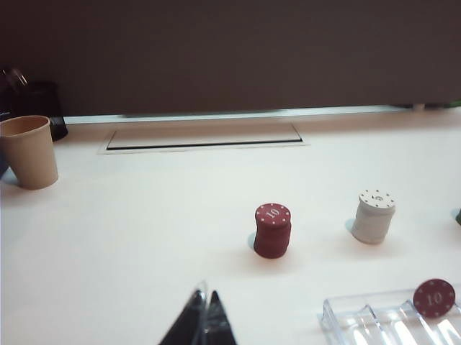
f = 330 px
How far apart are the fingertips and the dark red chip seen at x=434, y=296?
About 11.3 in.
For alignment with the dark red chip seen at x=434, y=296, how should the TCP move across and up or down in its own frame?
Right: 7.4 in; down: 6.4 in.
